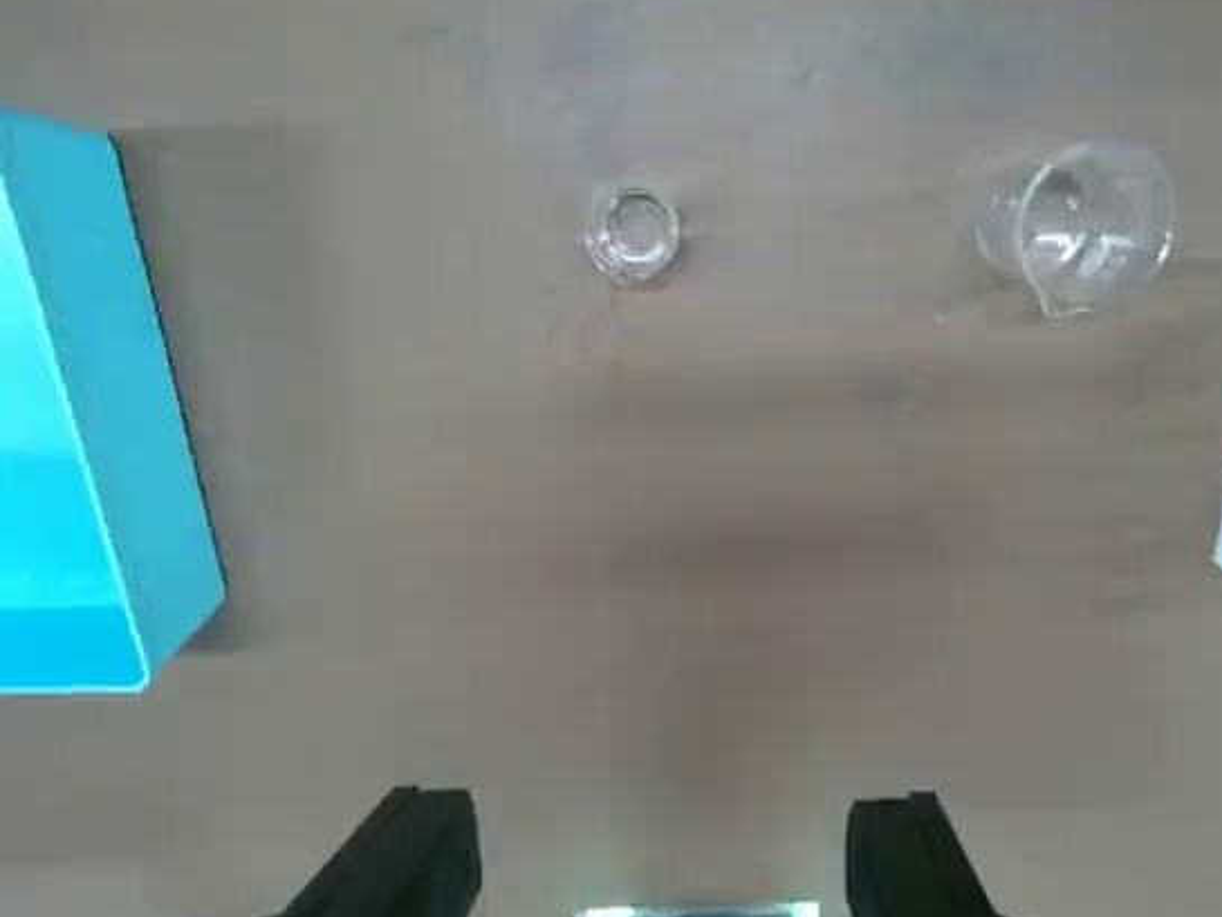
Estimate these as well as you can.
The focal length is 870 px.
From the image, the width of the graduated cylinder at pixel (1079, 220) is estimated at 10.8 cm.
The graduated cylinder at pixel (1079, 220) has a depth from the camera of 50.4 cm.
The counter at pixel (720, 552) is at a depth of 58.4 cm.
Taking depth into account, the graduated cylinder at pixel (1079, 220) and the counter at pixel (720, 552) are 29.8 cm apart.
